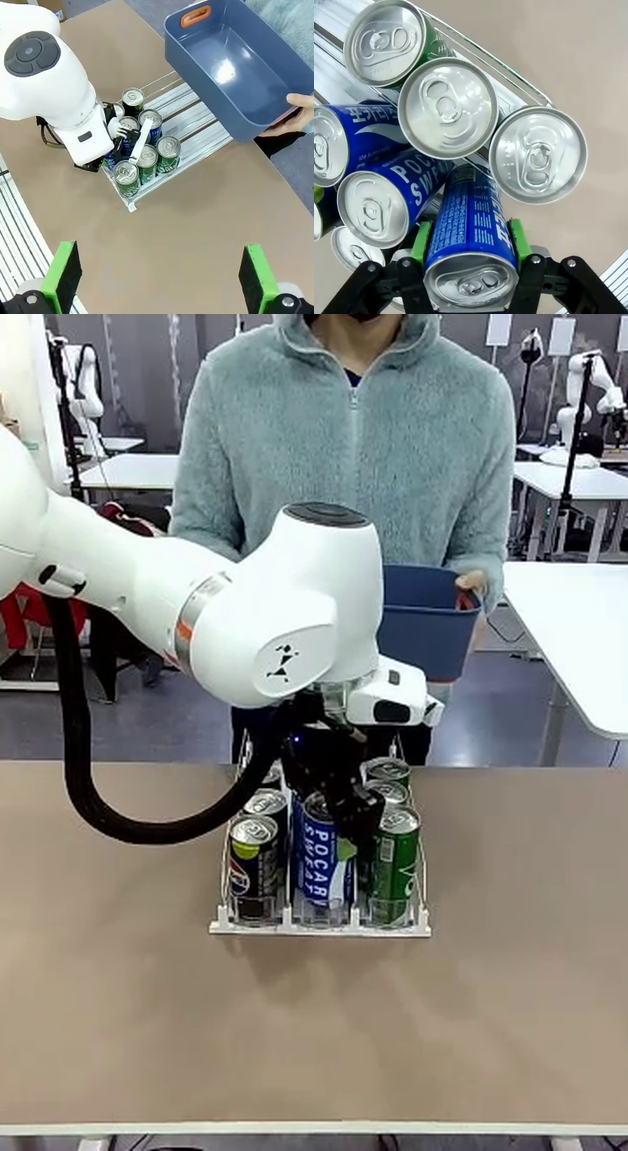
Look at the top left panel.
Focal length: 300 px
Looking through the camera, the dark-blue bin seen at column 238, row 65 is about 617 mm away.
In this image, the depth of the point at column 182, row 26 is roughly 591 mm.
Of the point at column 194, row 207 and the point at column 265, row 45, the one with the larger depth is the point at column 194, row 207.
